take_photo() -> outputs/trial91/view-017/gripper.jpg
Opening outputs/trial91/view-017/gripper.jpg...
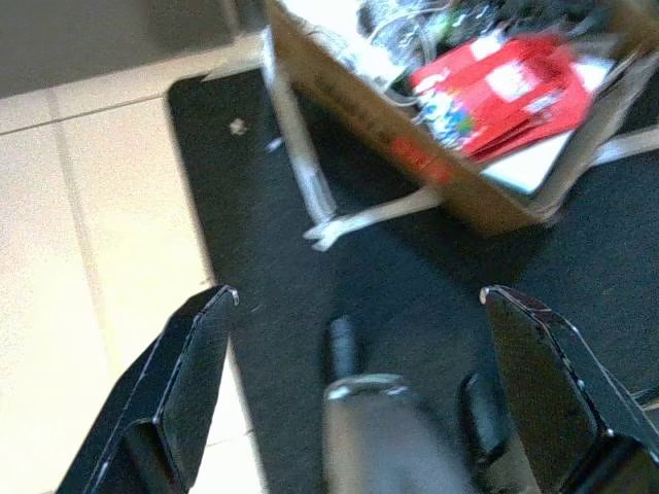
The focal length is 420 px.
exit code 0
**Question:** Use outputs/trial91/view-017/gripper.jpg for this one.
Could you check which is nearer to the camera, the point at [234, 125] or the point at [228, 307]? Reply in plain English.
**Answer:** Looking at the point at [234, 125] and the point at [228, 307], what sits nearer the lens is the point at [228, 307].

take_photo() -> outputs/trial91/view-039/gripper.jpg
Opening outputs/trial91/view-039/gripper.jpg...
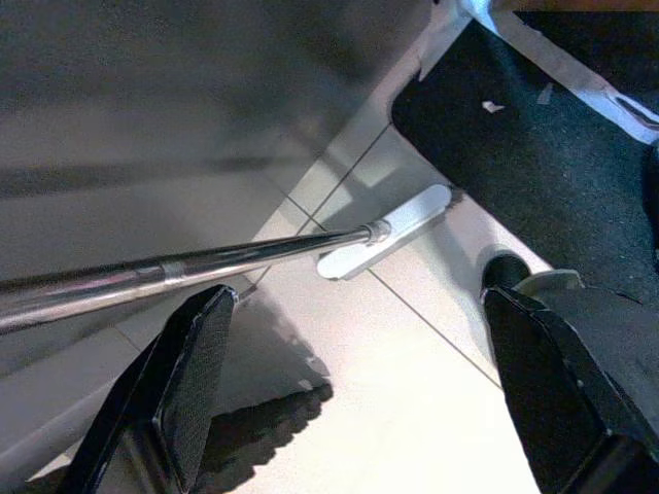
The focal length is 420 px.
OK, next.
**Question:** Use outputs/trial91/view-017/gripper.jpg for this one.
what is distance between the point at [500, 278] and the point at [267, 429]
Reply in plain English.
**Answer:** Between the point at [500, 278] and the point at [267, 429], the distance is 41.7 cm.

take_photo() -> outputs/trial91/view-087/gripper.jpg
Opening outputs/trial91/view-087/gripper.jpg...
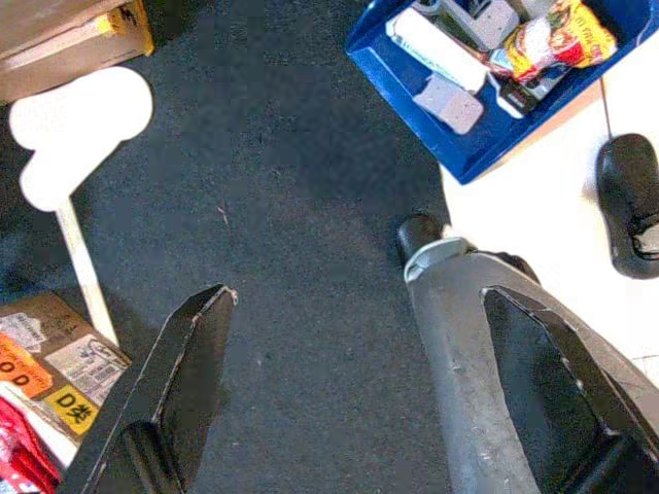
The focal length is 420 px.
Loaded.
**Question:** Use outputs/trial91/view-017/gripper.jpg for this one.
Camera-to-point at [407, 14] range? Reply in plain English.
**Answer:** The point at [407, 14] is at a depth of 55.8 cm.

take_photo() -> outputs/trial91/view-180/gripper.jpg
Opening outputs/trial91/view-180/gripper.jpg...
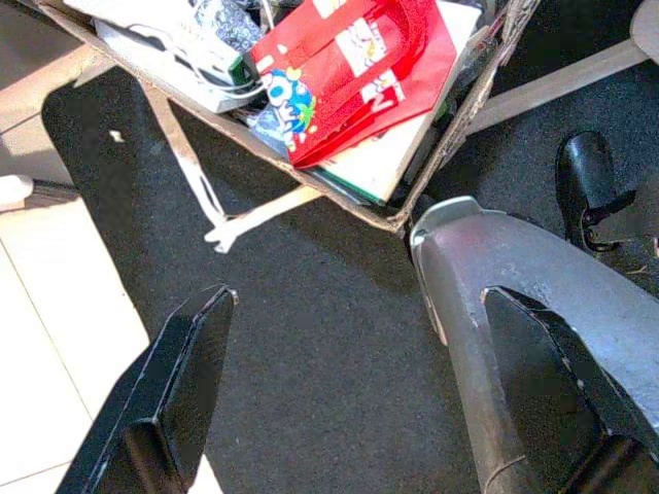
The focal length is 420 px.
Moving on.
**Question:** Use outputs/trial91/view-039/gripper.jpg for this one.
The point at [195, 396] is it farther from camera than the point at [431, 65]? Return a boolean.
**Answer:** false

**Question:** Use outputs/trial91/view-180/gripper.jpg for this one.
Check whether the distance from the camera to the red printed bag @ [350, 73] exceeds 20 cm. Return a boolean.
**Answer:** true

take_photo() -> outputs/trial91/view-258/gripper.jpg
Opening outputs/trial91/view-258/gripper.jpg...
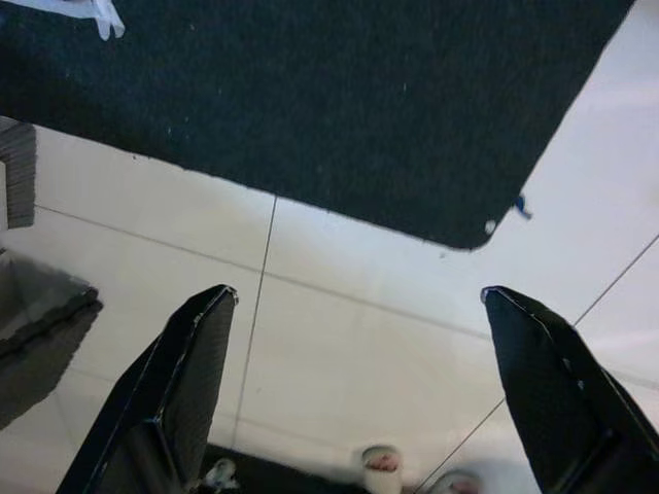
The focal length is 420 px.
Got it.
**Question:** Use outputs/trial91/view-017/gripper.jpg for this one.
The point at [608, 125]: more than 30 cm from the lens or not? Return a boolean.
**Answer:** true

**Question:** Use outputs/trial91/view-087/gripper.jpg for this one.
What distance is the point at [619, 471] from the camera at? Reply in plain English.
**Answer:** From where the picture was taken, the point at [619, 471] is about 6.5 cm away.

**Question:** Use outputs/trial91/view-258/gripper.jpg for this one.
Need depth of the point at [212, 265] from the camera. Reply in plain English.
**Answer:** The point at [212, 265] lies at roughly 82.8 cm from the camera.

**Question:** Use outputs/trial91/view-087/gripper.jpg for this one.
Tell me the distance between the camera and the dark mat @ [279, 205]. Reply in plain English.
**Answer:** From where the picture was taken, the dark mat @ [279, 205] is about 65.5 cm away.

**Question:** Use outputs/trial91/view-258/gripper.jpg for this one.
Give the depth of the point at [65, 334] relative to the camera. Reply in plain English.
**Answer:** From the look of it, the point at [65, 334] is 85.3 cm from the camera.

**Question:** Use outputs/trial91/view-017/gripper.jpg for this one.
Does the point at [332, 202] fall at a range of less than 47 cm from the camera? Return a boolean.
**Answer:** false

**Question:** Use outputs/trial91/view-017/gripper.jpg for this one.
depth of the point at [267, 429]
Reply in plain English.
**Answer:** Measured from the camera, the point at [267, 429] is 60.8 cm away.

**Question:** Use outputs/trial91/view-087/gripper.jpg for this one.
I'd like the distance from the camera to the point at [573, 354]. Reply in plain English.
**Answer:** Relative to the camera, the point at [573, 354] sits at a depth of 7.6 cm.

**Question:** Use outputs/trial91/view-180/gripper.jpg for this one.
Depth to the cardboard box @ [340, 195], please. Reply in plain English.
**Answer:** The distance between the lens and the cardboard box @ [340, 195] is 44.3 cm.

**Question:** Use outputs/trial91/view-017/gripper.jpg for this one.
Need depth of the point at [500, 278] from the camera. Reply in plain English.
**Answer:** The camera depth at the point at [500, 278] is 64.2 cm.

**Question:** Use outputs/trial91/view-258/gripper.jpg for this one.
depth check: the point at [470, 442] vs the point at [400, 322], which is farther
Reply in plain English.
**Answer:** Of the point at [470, 442] and the point at [400, 322], the one farther from the camera is the point at [470, 442].

